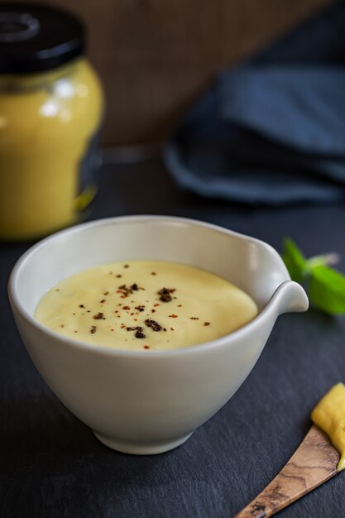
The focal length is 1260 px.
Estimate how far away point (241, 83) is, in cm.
78.9
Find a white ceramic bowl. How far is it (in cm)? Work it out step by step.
Location: (150, 377)
Edges: (34, 362), (299, 288)
Size in the image = √((299 - 34)² + (362 - 288)²) = 275 px
True size ≈ 11.2 cm
Distance from the camera = focal length × true size / size in the image = 1260 × 11.2 / 275 = 51.3 cm
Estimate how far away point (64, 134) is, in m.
0.70
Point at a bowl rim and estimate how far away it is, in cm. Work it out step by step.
Location: (139, 353)
Edges: (7, 286), (290, 279)
Size in the image = √((290 - 7)² + (286 - 279)²) = 283 px
True size ≈ 11.0 cm
Distance from the camera = focal length × true size / size in the image = 1260 × 11.0 / 283 = 49.0 cm
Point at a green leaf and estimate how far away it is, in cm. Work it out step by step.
Location: (294, 261)
Edges: (286, 237), (301, 281)
Size in the image = √((301 - 286)² + (281 - 237)²) = 46 px
True size ≈ 2.4 cm
Distance from the camera = focal length × true size / size in the image = 1260 × 2.4 / 46 = 65.7 cm
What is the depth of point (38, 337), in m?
0.49
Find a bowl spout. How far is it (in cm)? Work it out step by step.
Location: (289, 298)
Edges: (270, 299), (307, 297)
Size in the image = √((307 - 270)² + (299 - 297)²) = 37 px
True size ≈ 1.5 cm
Distance from the camera = focal length × true size / size in the image = 1260 × 1.5 / 37 = 51.1 cm
